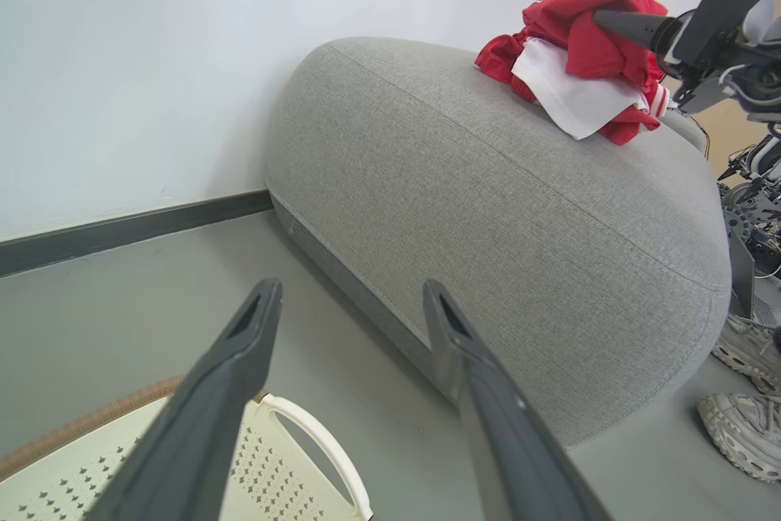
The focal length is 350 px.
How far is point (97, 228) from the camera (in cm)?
45.9
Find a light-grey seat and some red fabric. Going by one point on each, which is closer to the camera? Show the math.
Light-grey seat: pixel (429, 177), depth ≈ 35.6 cm
Red fabric: pixel (604, 55), depth ≈ 31.8 cm
Depths: 31.8 < 35.6
Closer to the camera: red fabric
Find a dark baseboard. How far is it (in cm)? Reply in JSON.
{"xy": [228, 208], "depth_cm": 59.8}
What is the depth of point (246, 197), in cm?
61.3
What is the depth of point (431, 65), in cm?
40.2
